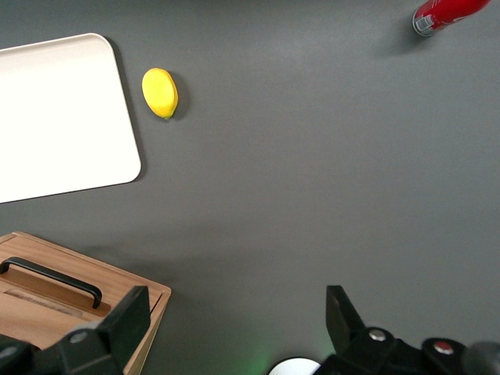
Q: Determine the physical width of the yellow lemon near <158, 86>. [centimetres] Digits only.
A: 5.7
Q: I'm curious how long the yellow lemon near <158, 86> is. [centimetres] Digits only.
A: 8.4
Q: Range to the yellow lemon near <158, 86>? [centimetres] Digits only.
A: 51.7
